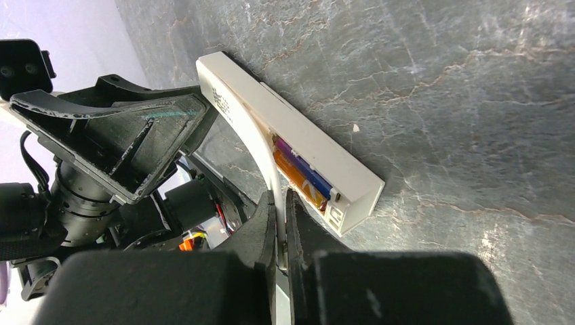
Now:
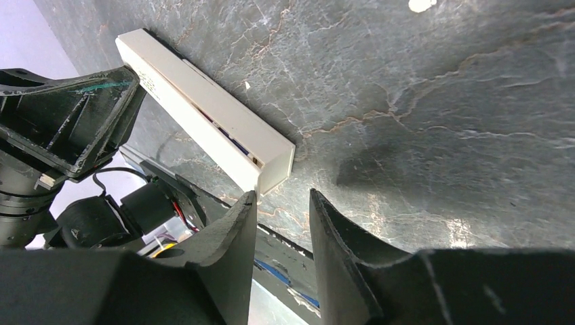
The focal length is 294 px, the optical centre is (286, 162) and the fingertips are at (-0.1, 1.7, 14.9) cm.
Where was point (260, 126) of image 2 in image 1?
[357, 170]
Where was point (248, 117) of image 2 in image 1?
[342, 157]
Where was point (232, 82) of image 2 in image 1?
[334, 118]
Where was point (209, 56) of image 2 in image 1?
[311, 84]
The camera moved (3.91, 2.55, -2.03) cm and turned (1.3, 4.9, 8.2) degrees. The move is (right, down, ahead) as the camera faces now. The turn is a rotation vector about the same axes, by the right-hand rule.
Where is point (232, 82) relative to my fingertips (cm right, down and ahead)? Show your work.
Same point in image 1: (334, 118)
Lens distortion: small
With the camera's turn undone = (334, 118) rotated by (-1.3, -4.9, -8.2) degrees = (302, 121)
Shift in x = 302 - 232 = 70 px
Pixels from centre = 302 - 286 = 16 px
Depth = (focal length * move right - pixels from centre * move ahead) / shift = (294 * 3.91 - 16 * (-2.03)) / 70 = (1149.54 - (-32.48)) / 70 = 1182.02 / 70 = 16.9 cm
Right of the camera = (x - centre x) * depth / focal length = (232 - 286) * 16.9 / 294 = -3.1 cm
Down from the camera = (y - centre y) * depth / focal length = (82 - 162) * 16.9 / 294 = -4.6 cm
From the fingertips = (right, down, depth) - fingertips = (-3.1, -4.6, 16.9) - (-0.1, 1.7, 14.9) = (-3.0, -6.3, 2.0) cm
Between the fingers? no
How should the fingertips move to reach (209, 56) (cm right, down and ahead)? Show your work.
Same point in image 1: (311, 84)
Lens distortion: small
With the camera's turn undone = (311, 84) rotated by (-1.3, -4.9, -8.2) degrees = (275, 90)
Shift in x = 275 - 209 = 66 px
Pixels from centre = 275 - 286 = -11 px
Depth = (focal length * move right - pixels from centre * move ahead) / shift = (294 * 3.91 - (-11) * (-2.03)) / 66 = (1149.54 - 22.33) / 66 = 1127.21 / 66 = 17.1 cm
Right of the camera = (x - centre x) * depth / focal length = (209 - 286) * 17.1 / 294 = -4.5 cm
Down from the camera = (y - centre y) * depth / focal length = (56 - 162) * 17.1 / 294 = -6.2 cm
From the fingertips = (right, down, depth) - fingertips = (-4.5, -6.2, 17.1) - (-0.1, 1.7, 14.9) = (-4.4, -7.9, 2.2) cm
Between the fingers? no
